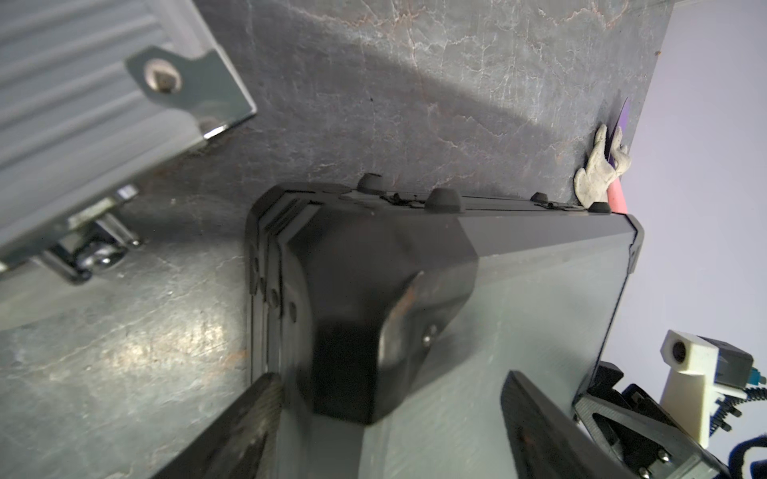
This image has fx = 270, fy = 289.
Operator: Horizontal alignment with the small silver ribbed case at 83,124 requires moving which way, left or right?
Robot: left
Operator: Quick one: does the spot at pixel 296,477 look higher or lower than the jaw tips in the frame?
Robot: lower
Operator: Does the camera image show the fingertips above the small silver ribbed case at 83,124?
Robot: no
